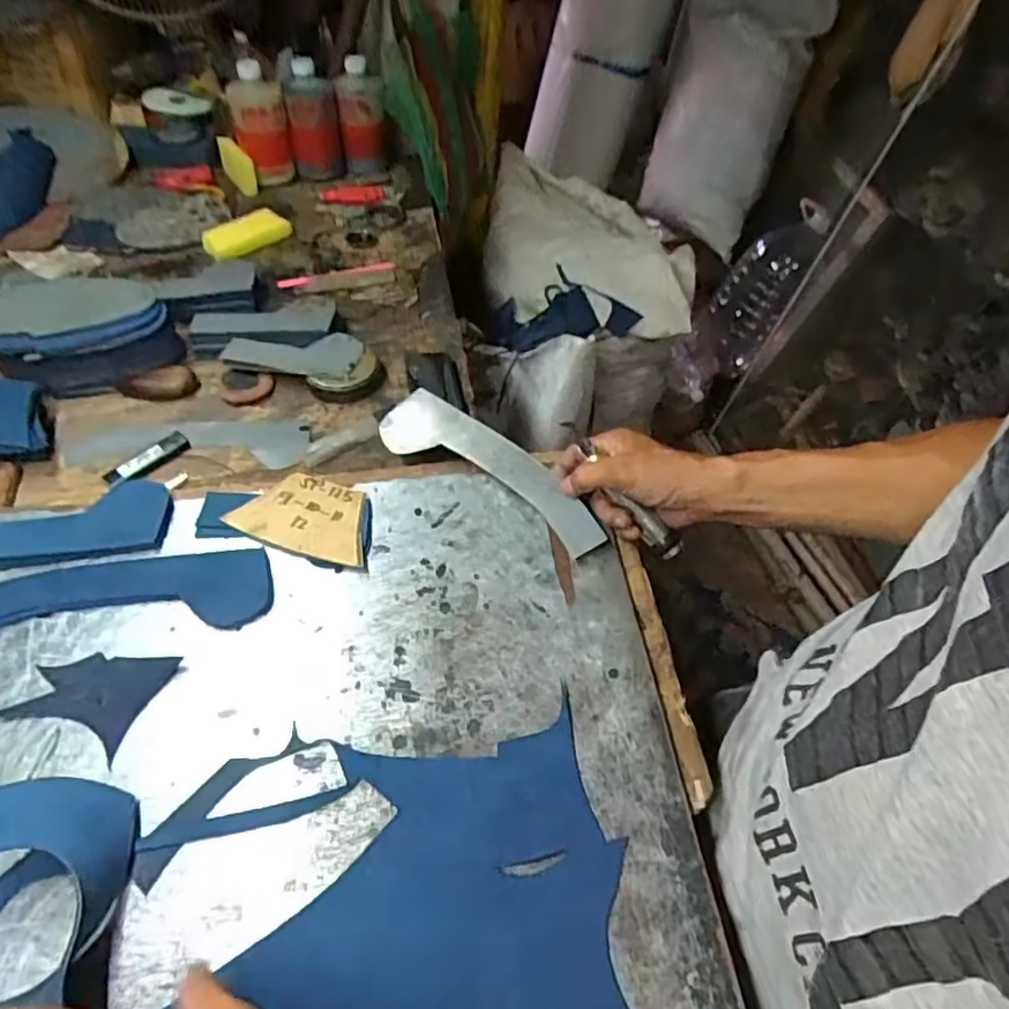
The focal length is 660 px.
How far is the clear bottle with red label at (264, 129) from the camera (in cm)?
94.8
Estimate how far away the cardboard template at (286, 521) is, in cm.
56.2
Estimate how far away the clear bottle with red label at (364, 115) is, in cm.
98.9
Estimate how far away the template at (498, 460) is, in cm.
57.9
